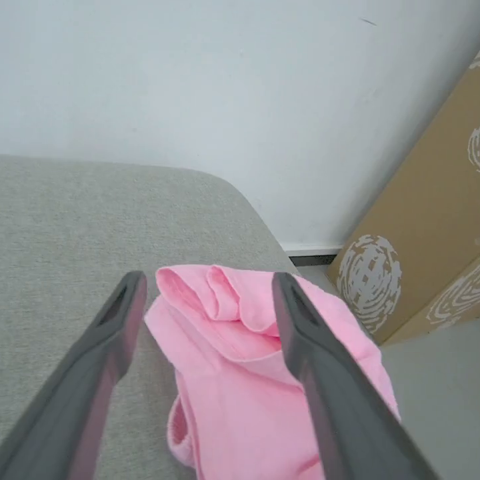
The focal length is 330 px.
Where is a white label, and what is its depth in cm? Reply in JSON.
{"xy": [370, 269], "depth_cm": 79.3}
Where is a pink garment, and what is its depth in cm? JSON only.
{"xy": [240, 424], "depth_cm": 16.1}
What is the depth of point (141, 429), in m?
0.188
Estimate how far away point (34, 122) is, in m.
0.486
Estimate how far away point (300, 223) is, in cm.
83.2
